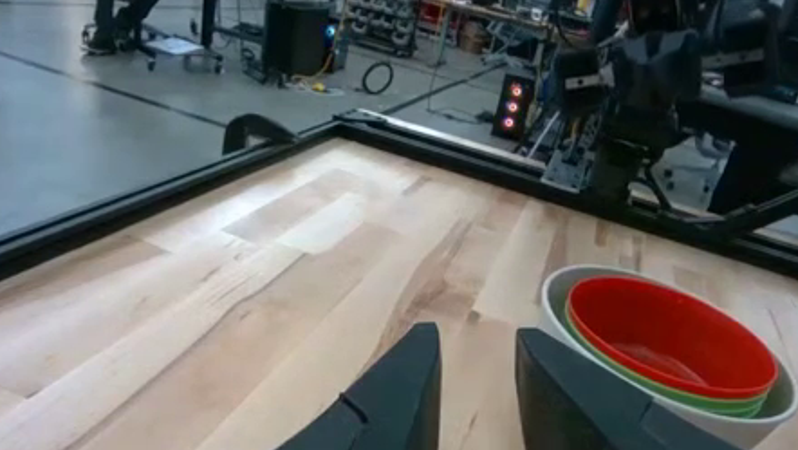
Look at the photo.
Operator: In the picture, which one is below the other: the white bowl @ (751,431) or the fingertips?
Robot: the white bowl @ (751,431)
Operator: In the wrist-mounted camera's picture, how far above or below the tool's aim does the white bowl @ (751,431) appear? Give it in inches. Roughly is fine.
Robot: down: 5 in
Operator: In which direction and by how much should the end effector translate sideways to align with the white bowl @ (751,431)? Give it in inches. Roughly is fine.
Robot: right: 6 in
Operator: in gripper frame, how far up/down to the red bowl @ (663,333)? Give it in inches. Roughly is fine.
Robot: down: 5 in
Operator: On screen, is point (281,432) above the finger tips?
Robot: no
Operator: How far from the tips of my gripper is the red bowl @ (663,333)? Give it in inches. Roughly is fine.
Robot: ~13 in
